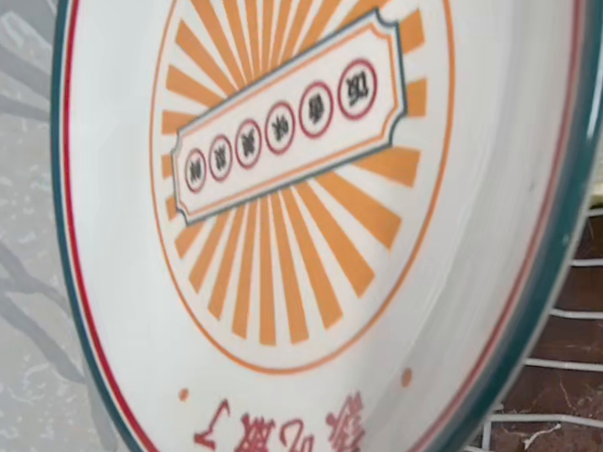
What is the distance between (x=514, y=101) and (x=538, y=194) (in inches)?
0.75

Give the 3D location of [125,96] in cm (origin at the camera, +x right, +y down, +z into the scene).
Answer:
(-5.8, -4.0, 21.2)

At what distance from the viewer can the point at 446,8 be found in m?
0.115

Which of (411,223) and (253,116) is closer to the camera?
(411,223)

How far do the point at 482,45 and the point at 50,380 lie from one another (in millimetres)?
465

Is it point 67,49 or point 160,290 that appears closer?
point 160,290

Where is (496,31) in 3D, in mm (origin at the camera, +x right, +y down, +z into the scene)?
(35, -32, 103)

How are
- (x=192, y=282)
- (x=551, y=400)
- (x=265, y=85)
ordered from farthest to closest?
(x=551, y=400) > (x=192, y=282) > (x=265, y=85)

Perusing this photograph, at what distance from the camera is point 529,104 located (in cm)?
9.3

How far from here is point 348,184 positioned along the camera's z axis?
0.135 meters

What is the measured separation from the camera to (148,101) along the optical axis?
0.676 feet

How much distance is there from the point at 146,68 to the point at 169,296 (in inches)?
2.83

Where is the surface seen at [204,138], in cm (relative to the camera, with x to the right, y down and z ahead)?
(-2.8, -2.4, 18.3)

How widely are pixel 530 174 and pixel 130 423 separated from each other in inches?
5.67

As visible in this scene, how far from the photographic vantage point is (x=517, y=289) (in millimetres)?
86

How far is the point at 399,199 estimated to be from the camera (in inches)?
4.81

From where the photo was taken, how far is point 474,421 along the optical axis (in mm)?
92

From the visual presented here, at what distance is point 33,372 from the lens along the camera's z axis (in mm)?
475

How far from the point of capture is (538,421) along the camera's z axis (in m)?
0.306

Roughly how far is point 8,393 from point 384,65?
0.443 meters

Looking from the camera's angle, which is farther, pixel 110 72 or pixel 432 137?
pixel 110 72

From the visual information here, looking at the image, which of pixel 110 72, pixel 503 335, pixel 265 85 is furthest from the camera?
pixel 110 72
